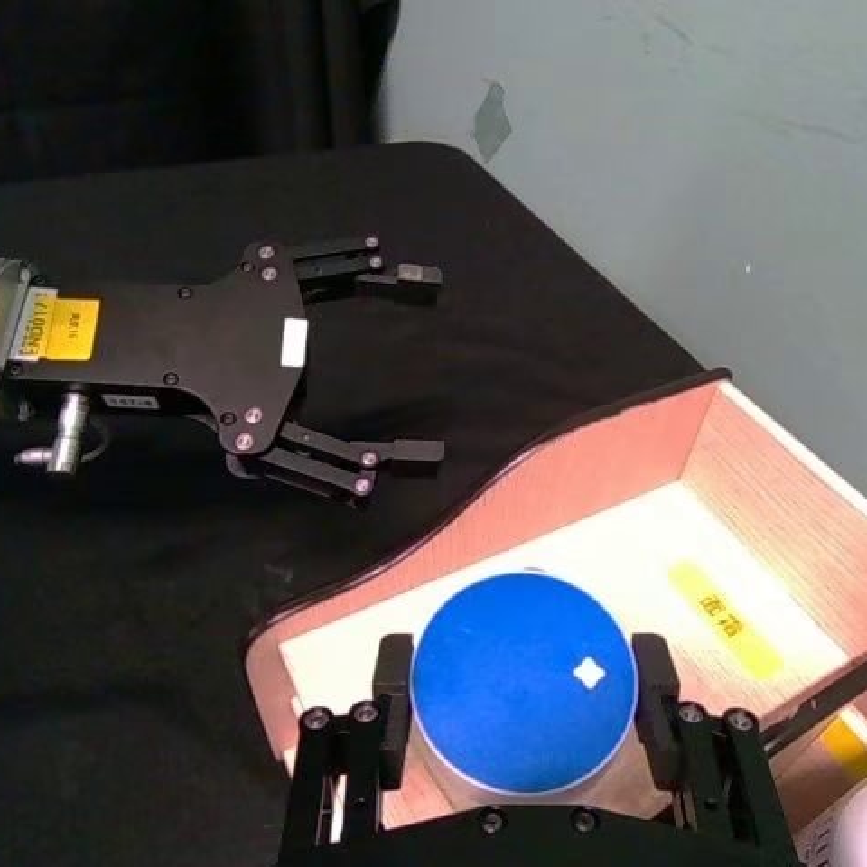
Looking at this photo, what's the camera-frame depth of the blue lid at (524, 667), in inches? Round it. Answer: ~6 in
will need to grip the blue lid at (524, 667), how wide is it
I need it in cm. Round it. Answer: ~5 cm
